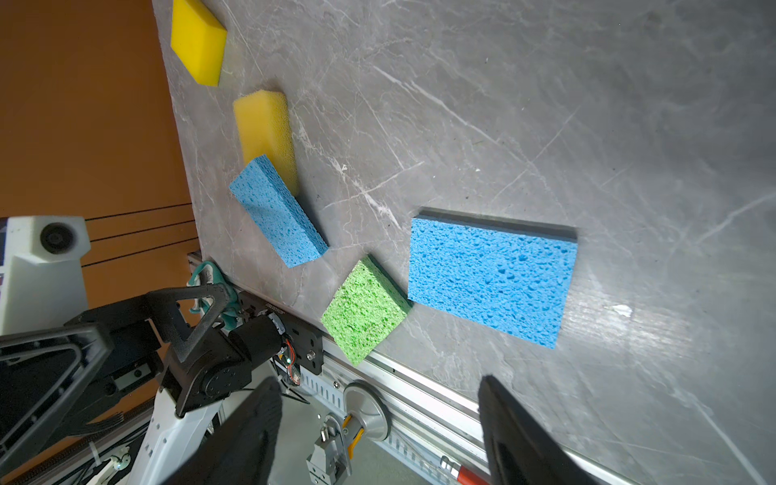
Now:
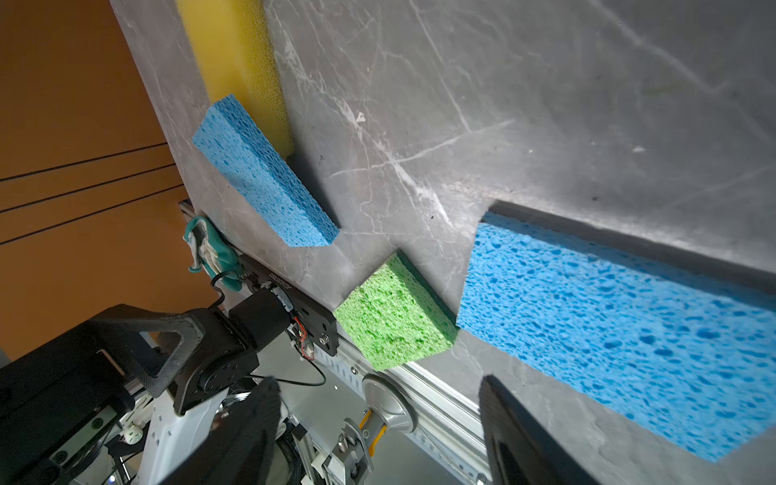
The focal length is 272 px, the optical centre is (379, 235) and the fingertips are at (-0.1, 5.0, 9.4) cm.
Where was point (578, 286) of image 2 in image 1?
[465, 246]
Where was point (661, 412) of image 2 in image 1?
[521, 321]
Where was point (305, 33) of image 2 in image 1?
[312, 122]
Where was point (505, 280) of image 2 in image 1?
[430, 253]
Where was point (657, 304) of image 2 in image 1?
[499, 247]
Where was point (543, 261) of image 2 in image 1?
[446, 235]
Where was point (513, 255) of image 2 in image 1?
[431, 235]
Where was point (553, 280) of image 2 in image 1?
[453, 246]
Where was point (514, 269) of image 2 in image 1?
[433, 244]
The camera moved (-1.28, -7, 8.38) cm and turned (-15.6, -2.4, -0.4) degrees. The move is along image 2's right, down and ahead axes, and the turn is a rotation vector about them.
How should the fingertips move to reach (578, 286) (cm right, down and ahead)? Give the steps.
Match in image 1: (465, 246)
Lens distortion: small
Corrected for the turn = (465, 246) rotated by (15.6, 2.4, 0.4) degrees = (480, 171)
Shift in y = 171 - 286 = -115 px
Pixels from centre = 171 - 235 = -64 px
Depth = (focal length × move down - pixels from centre × move ahead) / shift = (272 × (-7) - (-64) × 8.38) / (-115) = (-1904 - (-536.32)) / (-115) = -1367.68 / (-115) = 11.9 cm
Right of the camera = (x - centre x) × depth / focal length = (578 - 379) × 11.9 / 272 = 8.7 cm
Down from the camera = (y - centre y) × depth / focal length = (286 - 235) × 11.9 / 272 = 2.2 cm
From the fingertips = (right, down, depth) - fingertips = (8.7, 2.2, 11.9) - (-0.1, 5.0, 9.4) = (8.8, -2.8, 2.5) cm
If I closed now, would that point be between the fingertips? no
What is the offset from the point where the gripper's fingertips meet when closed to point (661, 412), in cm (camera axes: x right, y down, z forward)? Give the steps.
Match in image 1: (521, 321)
Lens distortion: small
Corrected for the turn = (521, 321) rotated by (15.6, 2.4, 0.4) degrees = (528, 246)
Shift in y = 246 - 412 = -166 px
Pixels from centre = 246 - 235 = 11 px
Depth = (focal length × move down - pixels from centre × move ahead) / shift = (272 × (-7) - 11 × 8.38) / (-166) = (-1904 - 92.18) / (-166) = -1996.18 / (-166) = 12.0 cm
Right of the camera ≈ 12.5 cm
Down from the camera ≈ 7.4 cm
From the fingertips = (right, down, depth) - fingertips = (12.5, 7.4, 12.0) - (-0.1, 5.0, 9.4) = (12.6, 2.4, 2.6) cm
If I closed now, would that point be between the fingertips? no
